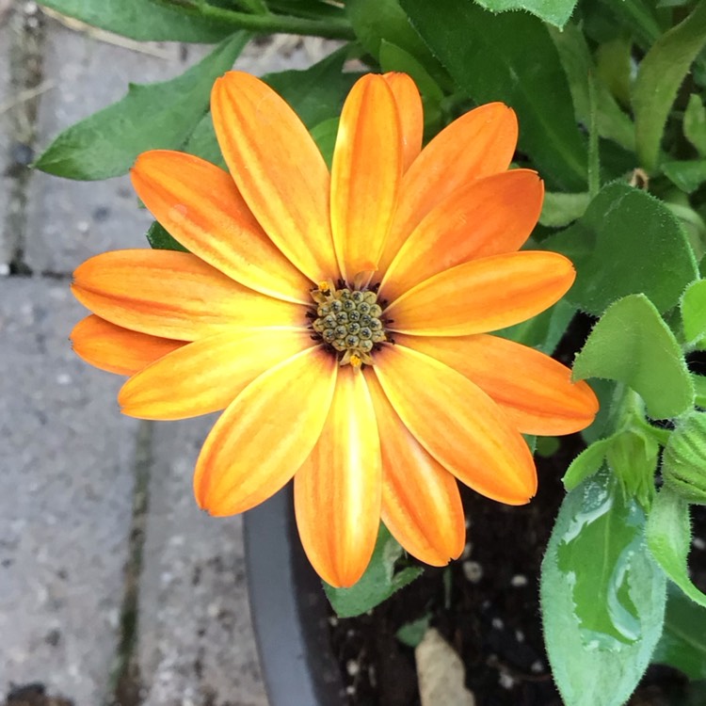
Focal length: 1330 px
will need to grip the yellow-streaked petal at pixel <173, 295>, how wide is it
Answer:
1.0 centimeters or so.
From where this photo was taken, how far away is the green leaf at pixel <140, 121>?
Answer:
20.9 centimeters.
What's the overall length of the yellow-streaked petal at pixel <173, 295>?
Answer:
Probably 2.8 centimeters.
